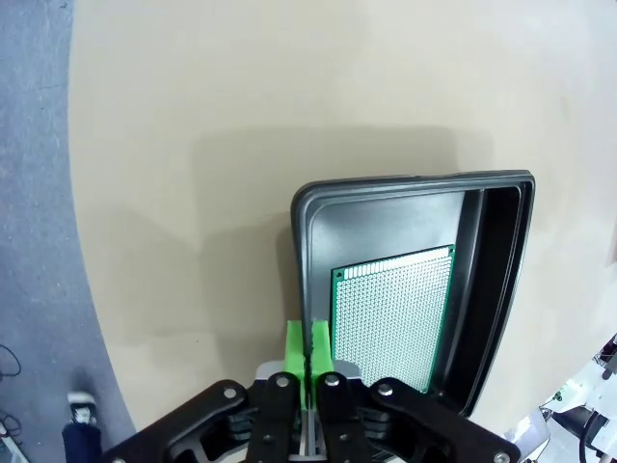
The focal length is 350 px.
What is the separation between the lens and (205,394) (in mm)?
107

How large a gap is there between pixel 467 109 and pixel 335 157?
90mm

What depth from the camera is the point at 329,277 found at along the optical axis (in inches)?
6.40

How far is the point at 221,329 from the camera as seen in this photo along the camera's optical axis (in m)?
0.157

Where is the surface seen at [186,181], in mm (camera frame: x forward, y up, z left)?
(132, 22, 49)

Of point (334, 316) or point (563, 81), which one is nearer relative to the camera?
point (334, 316)

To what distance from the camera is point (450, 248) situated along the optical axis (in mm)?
182

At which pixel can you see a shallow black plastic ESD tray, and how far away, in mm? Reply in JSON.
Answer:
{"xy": [415, 179], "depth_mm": 129}

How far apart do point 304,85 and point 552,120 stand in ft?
0.684

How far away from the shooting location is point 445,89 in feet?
0.542

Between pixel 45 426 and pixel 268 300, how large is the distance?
4.976ft

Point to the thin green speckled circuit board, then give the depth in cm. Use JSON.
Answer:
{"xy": [392, 319], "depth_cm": 18.5}

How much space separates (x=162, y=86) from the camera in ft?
0.382

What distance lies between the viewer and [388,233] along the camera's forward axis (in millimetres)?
167

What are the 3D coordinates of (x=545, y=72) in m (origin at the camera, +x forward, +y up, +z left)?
(0.196, 0.122, -0.177)

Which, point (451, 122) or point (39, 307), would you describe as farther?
point (39, 307)

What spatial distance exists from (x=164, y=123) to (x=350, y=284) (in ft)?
0.364

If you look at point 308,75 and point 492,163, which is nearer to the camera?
point 308,75

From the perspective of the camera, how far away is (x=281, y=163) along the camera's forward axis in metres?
0.145
